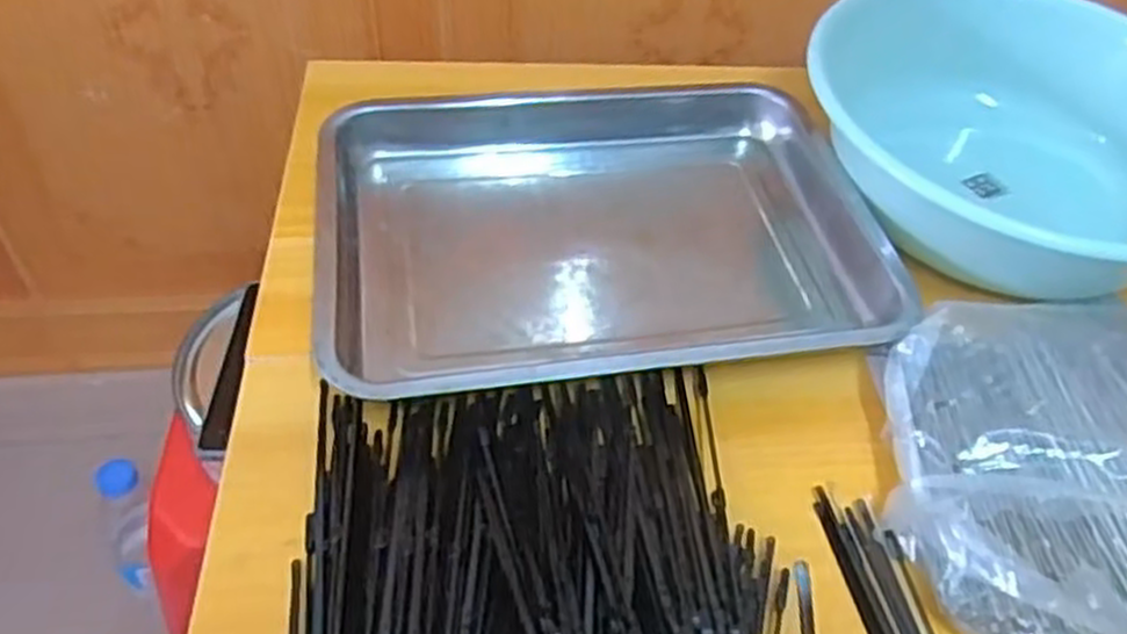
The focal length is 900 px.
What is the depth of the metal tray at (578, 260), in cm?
59.5
